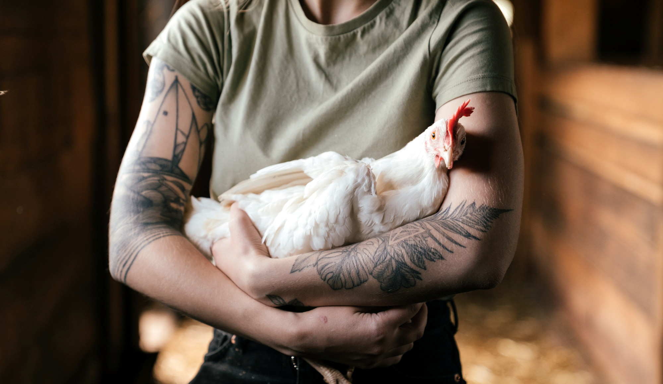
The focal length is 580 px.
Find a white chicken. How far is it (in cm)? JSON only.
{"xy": [334, 195], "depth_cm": 55.7}
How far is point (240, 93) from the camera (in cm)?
61.0
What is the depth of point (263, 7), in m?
0.615
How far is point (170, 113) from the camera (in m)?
0.596
